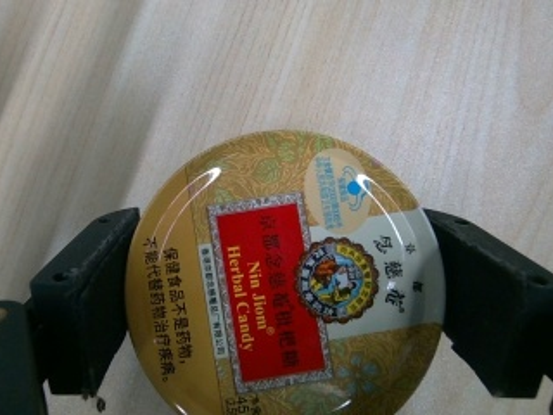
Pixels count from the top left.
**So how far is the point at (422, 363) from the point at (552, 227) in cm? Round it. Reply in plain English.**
7 cm

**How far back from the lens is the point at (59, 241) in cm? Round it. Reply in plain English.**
Somewhere near 10 cm.

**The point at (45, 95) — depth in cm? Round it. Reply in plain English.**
Maybe 10 cm.

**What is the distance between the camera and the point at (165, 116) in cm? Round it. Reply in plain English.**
The depth is 11 cm.

